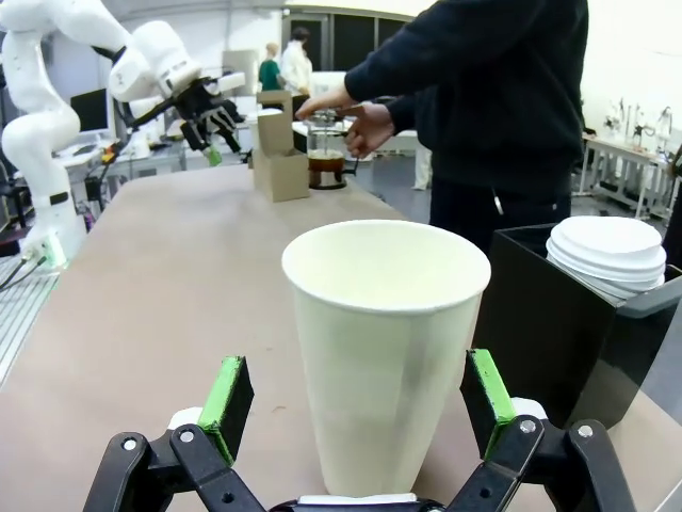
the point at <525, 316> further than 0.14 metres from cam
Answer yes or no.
yes
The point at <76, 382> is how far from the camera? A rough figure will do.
Maybe 30 centimetres.
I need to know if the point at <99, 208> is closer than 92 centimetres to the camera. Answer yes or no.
no
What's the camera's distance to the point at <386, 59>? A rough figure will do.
I'd estimate 53 centimetres.
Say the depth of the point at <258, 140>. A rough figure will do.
Close to 80 centimetres.
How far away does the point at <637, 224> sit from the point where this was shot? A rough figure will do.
Close to 22 centimetres.
